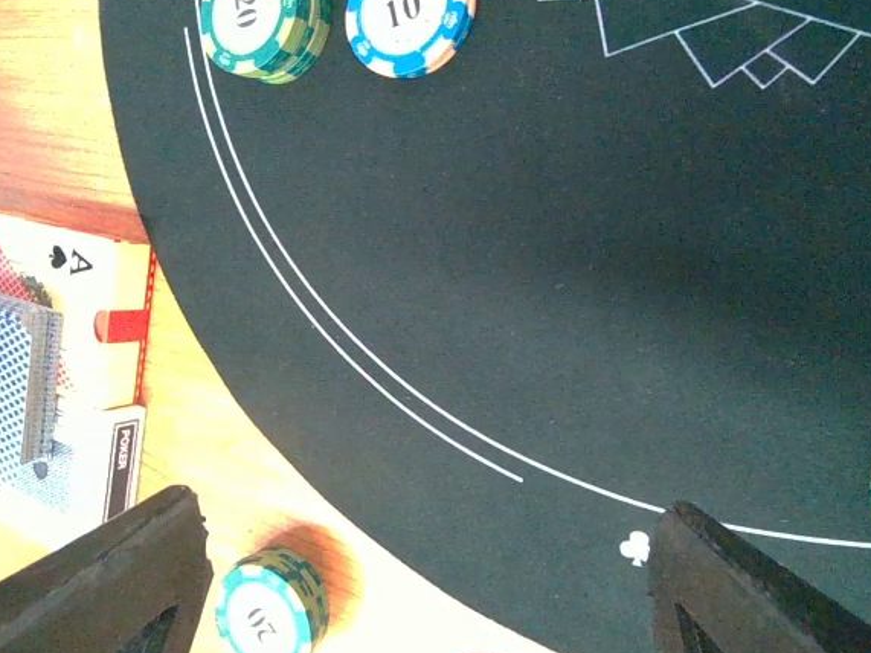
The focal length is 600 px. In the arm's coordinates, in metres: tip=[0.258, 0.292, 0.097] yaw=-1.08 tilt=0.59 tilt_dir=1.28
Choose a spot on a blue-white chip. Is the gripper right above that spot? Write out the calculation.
Blue-white chip: at (406, 20)
Where the gripper would land: (559, 426)
Gap right in the image ≈ -0.046 m
Gap up in the image ≈ 0.118 m
Image right, in the arm's axes = (cos(yaw), sin(yaw)) = (cos(-1.08), sin(-1.08)) = (0.471, -0.882)
Image up, in the arm's axes = (-sin(yaw), cos(yaw)) = (0.882, 0.471)
Move = gap right * image right + gap up * image up = -0.046 * (0.471, -0.882) + 0.118 * (0.882, 0.471) = (0.082, 0.096) m
Target = tip + move = (0.258, 0.292) + (0.082, 0.096) = (0.340, 0.388) m
Distance to move = sqrt(0.082^2 + 0.096^2) = 0.126 m
Lined up (within 0.02 m)? 0.126 >= 0.02, so no
